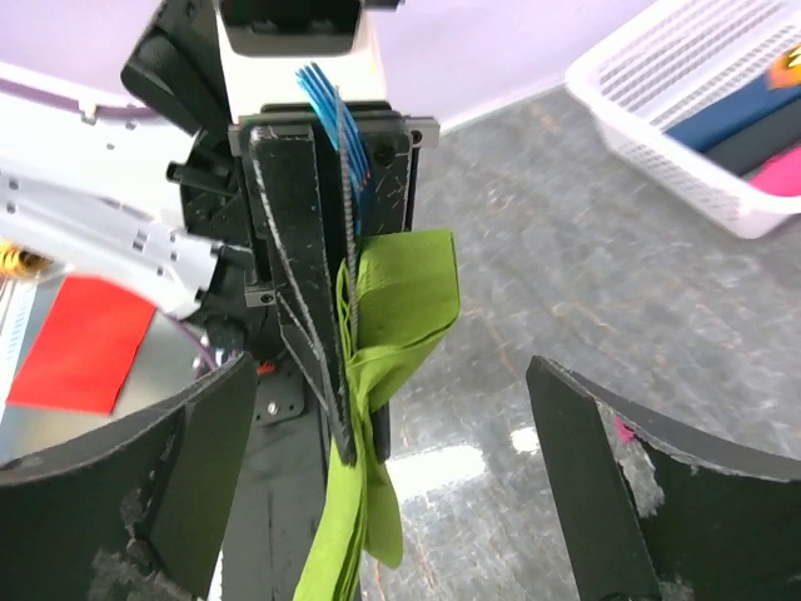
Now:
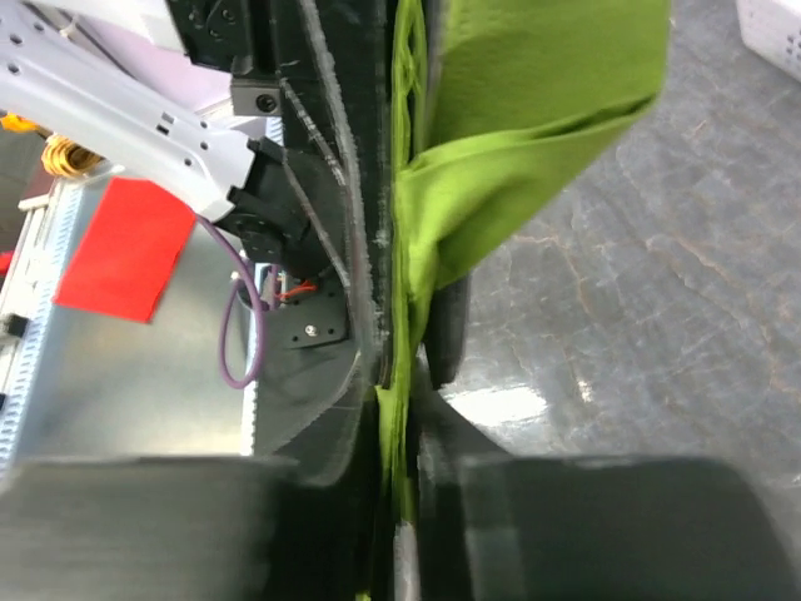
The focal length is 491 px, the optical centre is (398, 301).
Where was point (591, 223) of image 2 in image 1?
[507, 296]
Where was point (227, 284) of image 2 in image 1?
[189, 372]
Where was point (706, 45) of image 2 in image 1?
[582, 148]
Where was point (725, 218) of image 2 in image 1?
[610, 286]
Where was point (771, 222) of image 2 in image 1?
[644, 287]
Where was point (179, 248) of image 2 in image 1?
[140, 340]
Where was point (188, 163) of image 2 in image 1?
[160, 273]
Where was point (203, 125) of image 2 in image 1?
[172, 239]
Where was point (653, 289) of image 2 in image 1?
[562, 348]
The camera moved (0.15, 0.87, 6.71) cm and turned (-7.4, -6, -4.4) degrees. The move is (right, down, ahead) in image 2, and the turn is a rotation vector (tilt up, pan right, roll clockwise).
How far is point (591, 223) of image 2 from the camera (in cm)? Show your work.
Match in image 1: (507, 296)
Lens distortion: small
Corrected for the turn = (507, 296) rotated by (7.4, 6, 4.4) degrees = (566, 242)
Disparity in x = 566 - 591 = -25 px
Pixels from centre = 566 - 398 = 168 px
Depth = (focal length · move right - pixels from centre · move ahead) / disparity = (491 · 0.15 - 168 · 6.71) / (-25) = (73.65 - 1127.28) / (-25) = -1053.63 / (-25) = 42.1 cm
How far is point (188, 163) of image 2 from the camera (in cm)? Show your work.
Match in image 1: (160, 273)
Lens distortion: small
Corrected for the turn = (160, 273) rotated by (7.4, 6, 4.4) degrees = (222, 195)
Disparity in x = 222 - 188 = 34 px
Pixels from centre = 222 - 398 = -176 px
Depth = (focal length · move right - pixels from centre · move ahead) / disparity = (491 · 0.15 - (-176) · 6.71) / 34 = (73.65 - (-1180.96)) / 34 = 1254.61 / 34 = 36.9 cm
